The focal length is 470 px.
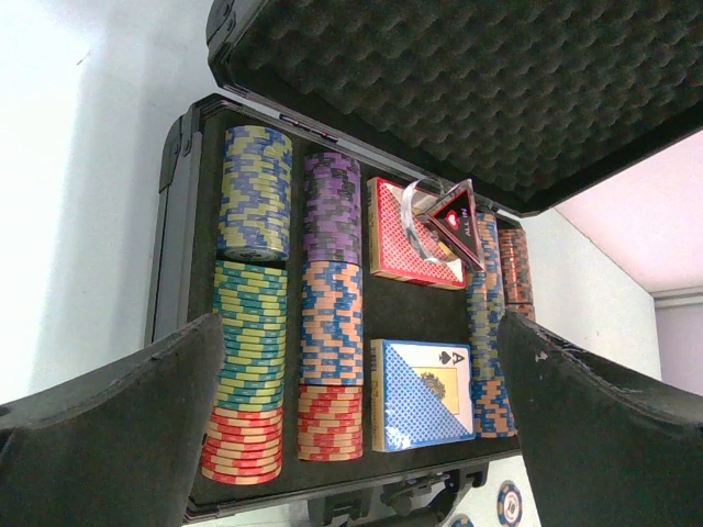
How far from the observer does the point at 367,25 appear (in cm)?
25.5

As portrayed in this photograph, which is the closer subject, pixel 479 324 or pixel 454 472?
pixel 454 472

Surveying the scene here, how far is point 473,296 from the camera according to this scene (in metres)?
0.364

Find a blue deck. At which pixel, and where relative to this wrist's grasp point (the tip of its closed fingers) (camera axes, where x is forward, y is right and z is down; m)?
(423, 396), offset (0.150, 0.044, 0.066)

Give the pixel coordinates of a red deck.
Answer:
[405,235]

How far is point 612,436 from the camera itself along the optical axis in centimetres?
7.9

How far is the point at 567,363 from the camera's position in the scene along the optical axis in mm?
98

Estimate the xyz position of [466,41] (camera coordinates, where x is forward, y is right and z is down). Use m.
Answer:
(0.275, 0.068, -0.131)

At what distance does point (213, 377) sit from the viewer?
0.460 ft

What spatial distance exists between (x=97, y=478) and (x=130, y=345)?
182 millimetres

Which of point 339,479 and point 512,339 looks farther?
point 339,479

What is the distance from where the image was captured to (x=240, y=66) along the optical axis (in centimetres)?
25.0

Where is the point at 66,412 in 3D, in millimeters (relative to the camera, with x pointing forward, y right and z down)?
(76, -45, 24)

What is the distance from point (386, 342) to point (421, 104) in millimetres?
159

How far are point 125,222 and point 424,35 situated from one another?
196mm

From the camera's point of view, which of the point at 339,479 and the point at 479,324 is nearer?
the point at 339,479

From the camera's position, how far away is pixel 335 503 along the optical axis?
0.258 m

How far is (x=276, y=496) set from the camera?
9.03 inches

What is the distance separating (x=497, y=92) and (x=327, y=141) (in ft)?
0.407

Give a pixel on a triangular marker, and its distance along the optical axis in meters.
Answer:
(455, 217), 0.338 meters
